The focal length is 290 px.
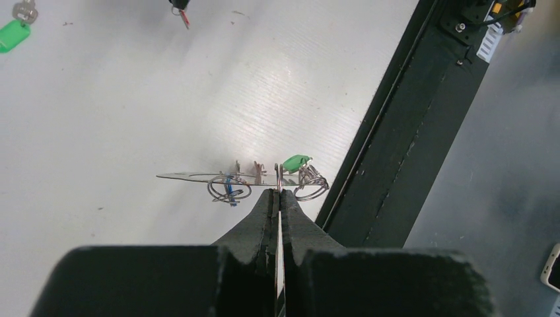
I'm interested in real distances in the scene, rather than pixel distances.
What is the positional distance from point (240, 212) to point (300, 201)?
0.088 m

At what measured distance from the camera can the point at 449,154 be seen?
18.39 inches

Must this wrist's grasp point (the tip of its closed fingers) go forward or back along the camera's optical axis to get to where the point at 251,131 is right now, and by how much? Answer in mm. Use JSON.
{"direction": "forward", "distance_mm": 255}

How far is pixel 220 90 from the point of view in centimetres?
39.5

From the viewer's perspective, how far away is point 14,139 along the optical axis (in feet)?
1.145

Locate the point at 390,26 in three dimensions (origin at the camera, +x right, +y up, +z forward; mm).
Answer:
(165, 206, 439)

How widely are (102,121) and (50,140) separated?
65 mm

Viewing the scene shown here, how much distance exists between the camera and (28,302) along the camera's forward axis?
1.173 feet

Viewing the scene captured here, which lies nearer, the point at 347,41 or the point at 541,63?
the point at 347,41

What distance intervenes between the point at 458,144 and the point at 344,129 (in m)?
0.203

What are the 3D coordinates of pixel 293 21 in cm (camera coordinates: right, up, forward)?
(1.4, 20.0, 41.1)

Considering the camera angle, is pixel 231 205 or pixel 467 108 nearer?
pixel 231 205

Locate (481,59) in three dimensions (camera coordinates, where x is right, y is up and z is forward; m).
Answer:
(0.329, 0.168, 0.472)

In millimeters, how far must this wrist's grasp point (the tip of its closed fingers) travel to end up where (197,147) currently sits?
271

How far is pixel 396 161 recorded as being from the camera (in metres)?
0.448

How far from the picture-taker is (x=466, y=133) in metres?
0.473

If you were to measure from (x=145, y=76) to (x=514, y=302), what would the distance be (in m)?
0.703

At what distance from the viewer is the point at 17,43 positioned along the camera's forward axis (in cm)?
34.7

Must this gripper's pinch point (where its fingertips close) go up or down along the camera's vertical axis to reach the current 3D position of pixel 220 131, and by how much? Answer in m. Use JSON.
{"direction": "up", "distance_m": 0.058}

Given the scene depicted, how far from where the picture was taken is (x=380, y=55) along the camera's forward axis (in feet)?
1.437

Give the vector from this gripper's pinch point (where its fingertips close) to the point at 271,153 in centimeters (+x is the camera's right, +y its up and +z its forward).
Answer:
(-1.7, 2.8, 26.1)

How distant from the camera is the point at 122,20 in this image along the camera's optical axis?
0.369 metres

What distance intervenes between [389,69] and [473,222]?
29.4 centimetres

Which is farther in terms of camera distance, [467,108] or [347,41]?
[467,108]

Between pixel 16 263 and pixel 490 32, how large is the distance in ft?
2.525
